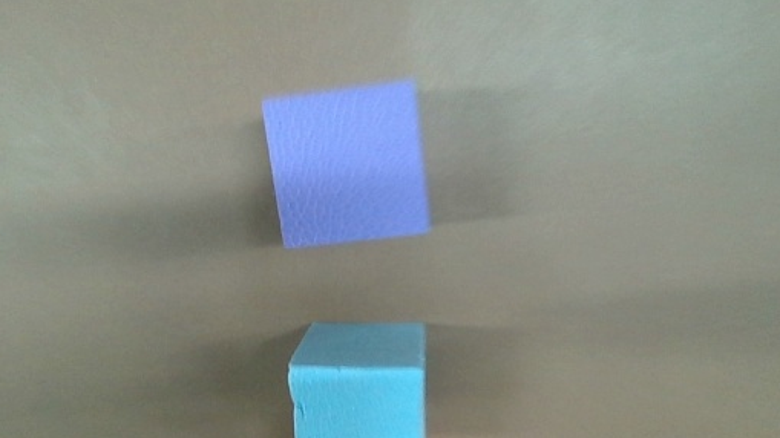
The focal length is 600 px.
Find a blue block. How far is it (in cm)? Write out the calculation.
Pixel: (356, 374)
Edges: (294, 408), (423, 408)
Size in the image = 423 - 294 = 129 px
Actual size ~ 5.5 cm
Depth = focal length * actual size / size in the image = 600 * 5.5 / 129 = 25.6 cm
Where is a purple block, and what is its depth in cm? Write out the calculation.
Pixel: (345, 146)
Edges: (338, 88), (356, 240)
Size in the image = sqrt((356 - 338)**2 + (240 - 88)**2) = 153 px
Actual size ~ 6.0 cm
Depth = focal length * actual size / size in the image = 600 * 6.0 / 153 = 23.5 cm
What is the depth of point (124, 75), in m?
0.30
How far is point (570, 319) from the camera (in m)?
0.31
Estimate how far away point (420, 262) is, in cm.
30.6
